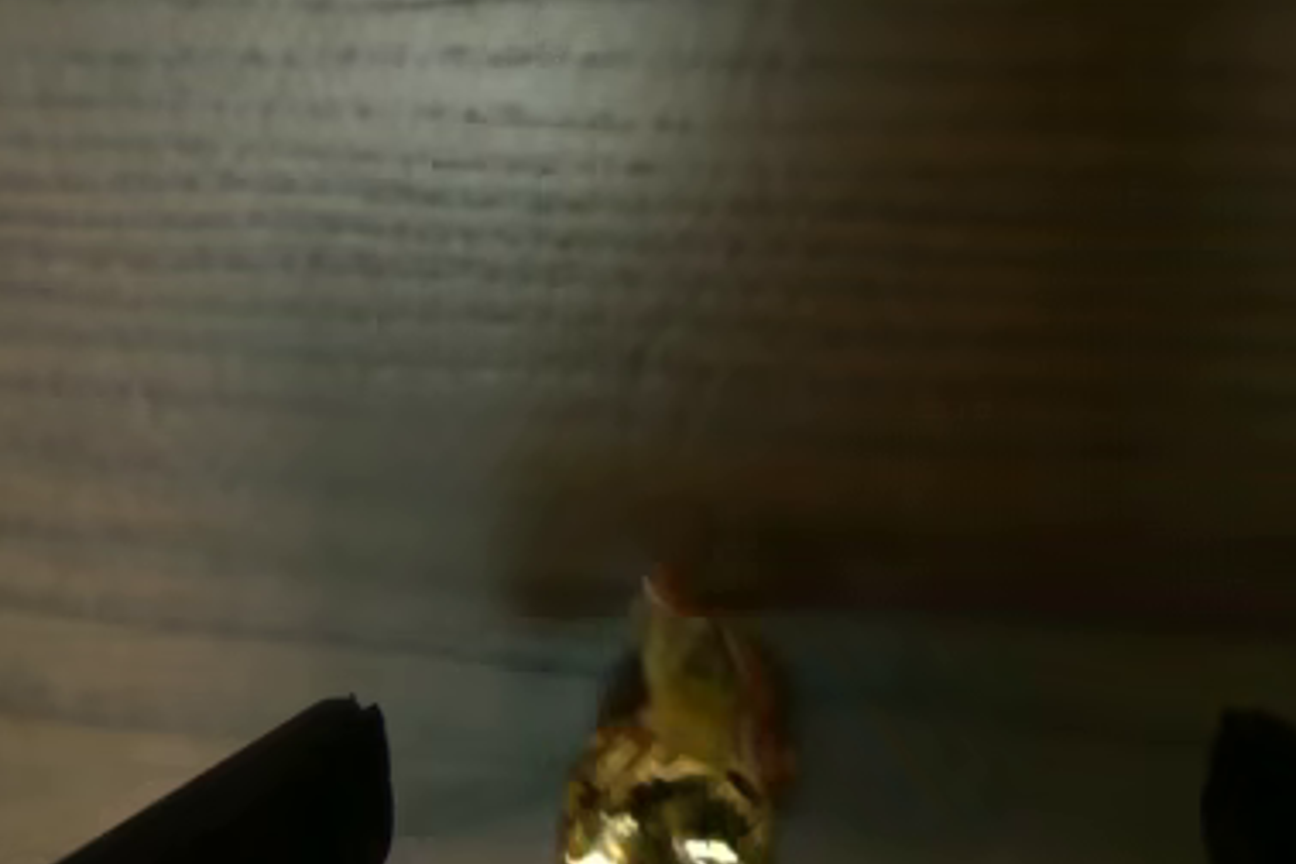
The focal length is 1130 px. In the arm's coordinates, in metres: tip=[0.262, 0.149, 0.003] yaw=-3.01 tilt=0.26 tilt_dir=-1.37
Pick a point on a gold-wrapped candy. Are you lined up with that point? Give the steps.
Gold-wrapped candy: at (666, 838)
Spot straight below the gripper: (819, 611)
Gap right in the picture ≈ -0.015 m
Gap up in the picture ≈ -0.018 m
Picture right, in the arm's axes = (cos(yaw), sin(yaw)) = (cos(-3.01), sin(-3.01)) = (-0.991, -0.131)
Picture up, in the arm's axes = (-sin(yaw), cos(yaw)) = (0.131, -0.991)
Move = gap right × picture right + gap up × picture up = -0.015 × (-0.991, -0.131) + (-0.018) × (0.131, -0.991) = (0.013, 0.020) m
Goal = tip + move = (0.262, 0.149) + (0.013, 0.020) = (0.275, 0.169) m
Length of the move = √(0.013² + 0.020²) = 0.024 m
Lined up (within 0.02 m)? 0.024 ≥ 0.02, so no
